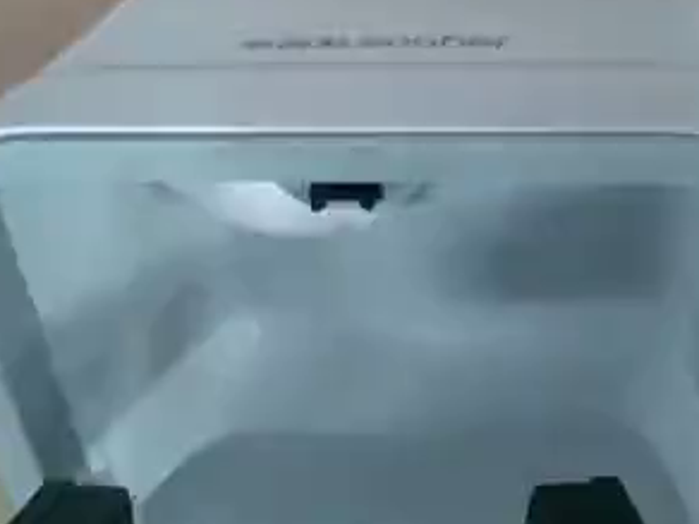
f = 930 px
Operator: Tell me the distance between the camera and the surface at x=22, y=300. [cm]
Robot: about 17.7 cm
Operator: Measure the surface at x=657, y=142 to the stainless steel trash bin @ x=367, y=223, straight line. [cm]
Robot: about 14.7 cm
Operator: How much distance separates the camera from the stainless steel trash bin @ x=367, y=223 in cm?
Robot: about 26.7 cm
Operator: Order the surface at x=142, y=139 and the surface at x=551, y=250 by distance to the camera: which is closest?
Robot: the surface at x=142, y=139
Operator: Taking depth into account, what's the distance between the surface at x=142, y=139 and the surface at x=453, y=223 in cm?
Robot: about 13.9 cm
